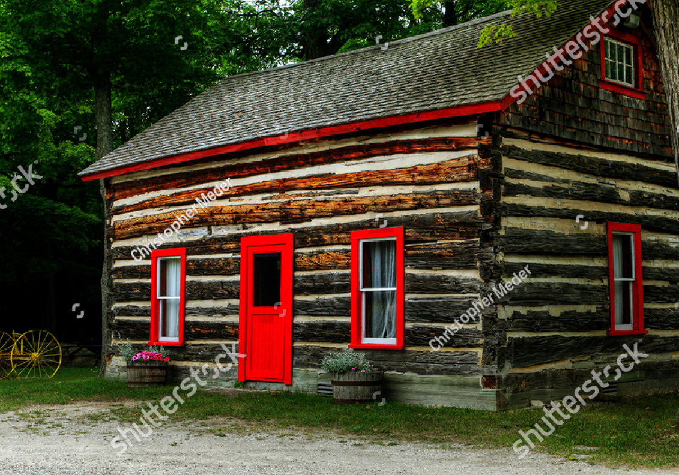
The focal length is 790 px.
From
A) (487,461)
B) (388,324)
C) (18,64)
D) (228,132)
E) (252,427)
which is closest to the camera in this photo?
(487,461)

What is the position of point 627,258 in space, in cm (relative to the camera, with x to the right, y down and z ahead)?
(478, 35, 1294)

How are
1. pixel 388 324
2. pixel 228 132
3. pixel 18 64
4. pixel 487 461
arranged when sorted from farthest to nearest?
pixel 18 64
pixel 228 132
pixel 388 324
pixel 487 461

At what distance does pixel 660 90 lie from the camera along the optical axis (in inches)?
537

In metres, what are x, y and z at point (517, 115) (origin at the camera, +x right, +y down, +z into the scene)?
(2.50, -1.71, 11.02)

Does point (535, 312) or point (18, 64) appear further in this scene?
point (18, 64)

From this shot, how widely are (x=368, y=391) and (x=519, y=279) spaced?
268 cm

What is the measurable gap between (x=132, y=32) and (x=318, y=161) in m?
8.45

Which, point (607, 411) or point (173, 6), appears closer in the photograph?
point (607, 411)

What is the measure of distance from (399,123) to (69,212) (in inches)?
560

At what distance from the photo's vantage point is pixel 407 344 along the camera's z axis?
37.2ft

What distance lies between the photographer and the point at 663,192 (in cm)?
1352

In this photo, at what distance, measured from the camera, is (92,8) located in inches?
711

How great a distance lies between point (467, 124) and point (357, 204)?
7.20 ft

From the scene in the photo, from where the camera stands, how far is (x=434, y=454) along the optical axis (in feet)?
26.3

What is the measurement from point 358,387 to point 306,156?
12.8 feet

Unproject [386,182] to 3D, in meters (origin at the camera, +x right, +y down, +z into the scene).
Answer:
(0.70, -0.82, 11.75)

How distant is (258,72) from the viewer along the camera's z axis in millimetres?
18851

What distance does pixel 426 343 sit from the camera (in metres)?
11.1

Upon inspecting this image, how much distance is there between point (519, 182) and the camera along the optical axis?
1108cm

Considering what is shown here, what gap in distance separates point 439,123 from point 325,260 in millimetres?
2863

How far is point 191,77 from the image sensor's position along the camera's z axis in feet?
69.1

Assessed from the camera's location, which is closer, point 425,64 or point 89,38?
point 425,64
